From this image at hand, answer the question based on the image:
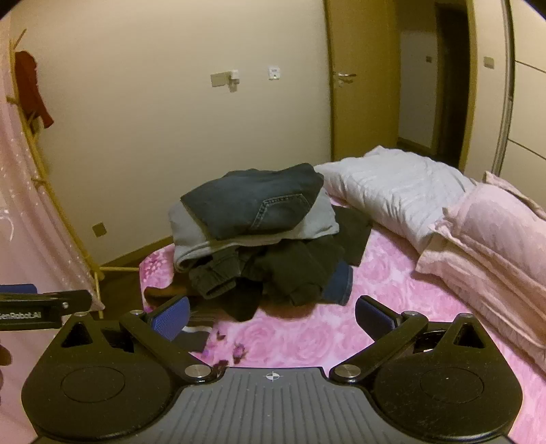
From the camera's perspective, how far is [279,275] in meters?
0.510

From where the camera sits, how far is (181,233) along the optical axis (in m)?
0.573

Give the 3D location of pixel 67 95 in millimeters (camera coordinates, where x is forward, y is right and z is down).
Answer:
(994, -1156, -820)

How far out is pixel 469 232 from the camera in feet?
1.973

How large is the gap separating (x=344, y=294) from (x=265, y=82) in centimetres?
162.8

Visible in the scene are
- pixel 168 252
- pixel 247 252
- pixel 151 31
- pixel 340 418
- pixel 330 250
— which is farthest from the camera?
pixel 151 31

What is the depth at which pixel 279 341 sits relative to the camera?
491mm

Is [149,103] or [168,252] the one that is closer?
[168,252]

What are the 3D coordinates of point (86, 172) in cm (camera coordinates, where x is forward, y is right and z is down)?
(129.3, -111.9, -40.2)

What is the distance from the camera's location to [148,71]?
1210 mm

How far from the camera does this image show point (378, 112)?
2.350 m

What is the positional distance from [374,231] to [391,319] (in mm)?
931

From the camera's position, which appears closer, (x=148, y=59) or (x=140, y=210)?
(x=148, y=59)

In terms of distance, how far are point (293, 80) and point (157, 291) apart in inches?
72.57

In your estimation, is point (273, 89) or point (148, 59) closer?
point (148, 59)

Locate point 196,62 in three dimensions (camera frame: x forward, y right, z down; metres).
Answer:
(1.331, -0.445, -1.111)

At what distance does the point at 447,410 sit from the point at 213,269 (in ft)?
1.327

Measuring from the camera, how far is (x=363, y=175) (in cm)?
103.3

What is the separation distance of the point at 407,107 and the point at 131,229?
332.2 centimetres

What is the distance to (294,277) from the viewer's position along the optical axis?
20.49 inches

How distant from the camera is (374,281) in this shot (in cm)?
73.9

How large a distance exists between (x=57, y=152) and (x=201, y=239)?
4.553 feet

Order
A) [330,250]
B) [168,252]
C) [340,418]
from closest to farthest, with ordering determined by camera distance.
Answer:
[340,418] → [330,250] → [168,252]
